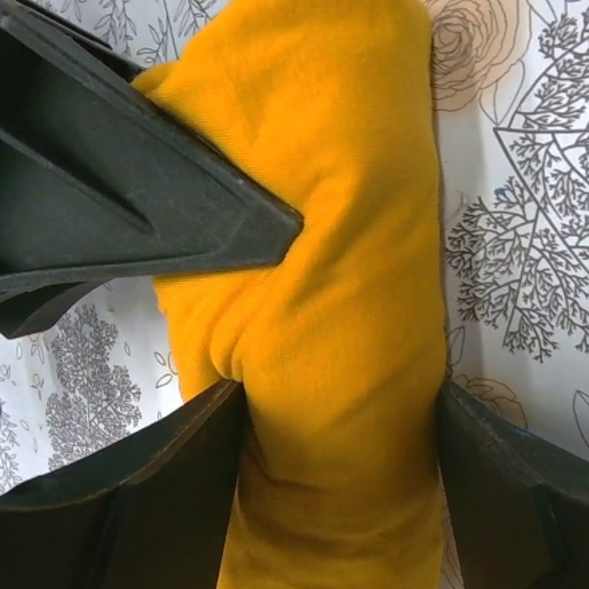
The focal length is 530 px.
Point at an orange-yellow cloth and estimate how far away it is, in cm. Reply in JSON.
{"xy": [310, 92], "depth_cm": 11.3}
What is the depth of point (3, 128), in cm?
11.7
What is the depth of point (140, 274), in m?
0.129
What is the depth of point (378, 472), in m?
0.127
